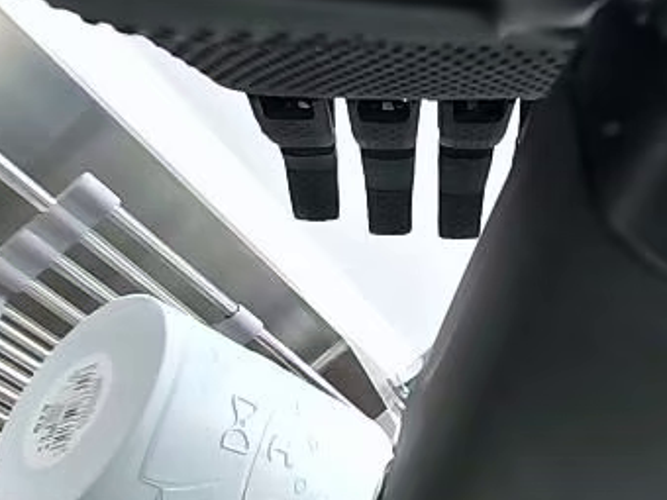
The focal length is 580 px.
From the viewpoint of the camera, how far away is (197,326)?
0.188 metres

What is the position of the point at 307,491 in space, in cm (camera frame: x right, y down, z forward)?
(-0.8, 7.5, 18.2)

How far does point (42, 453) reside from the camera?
0.177 metres

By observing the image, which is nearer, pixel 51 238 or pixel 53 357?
pixel 53 357

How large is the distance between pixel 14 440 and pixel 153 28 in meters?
0.170

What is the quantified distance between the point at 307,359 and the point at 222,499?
0.277 metres

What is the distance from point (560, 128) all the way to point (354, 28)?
0.022 metres

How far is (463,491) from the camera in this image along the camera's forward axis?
2.35 inches

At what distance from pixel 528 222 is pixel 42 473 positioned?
16.6 centimetres

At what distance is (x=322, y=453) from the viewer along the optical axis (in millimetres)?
190

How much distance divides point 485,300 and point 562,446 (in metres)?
0.016

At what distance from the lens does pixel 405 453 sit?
0.236ft

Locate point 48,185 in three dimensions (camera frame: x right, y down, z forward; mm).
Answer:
(-151, -35, 341)

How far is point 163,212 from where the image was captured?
37.3 cm

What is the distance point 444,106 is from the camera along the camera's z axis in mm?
117

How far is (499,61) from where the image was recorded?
0.214 ft

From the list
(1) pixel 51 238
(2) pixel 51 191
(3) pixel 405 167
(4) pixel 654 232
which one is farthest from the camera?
(2) pixel 51 191

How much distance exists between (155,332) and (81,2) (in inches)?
5.18

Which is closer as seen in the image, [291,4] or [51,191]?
[291,4]

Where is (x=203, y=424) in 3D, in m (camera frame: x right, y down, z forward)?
(-0.036, 0.049, 0.169)

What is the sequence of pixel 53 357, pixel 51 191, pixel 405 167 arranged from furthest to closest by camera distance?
pixel 51 191
pixel 53 357
pixel 405 167

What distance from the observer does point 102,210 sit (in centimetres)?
27.3
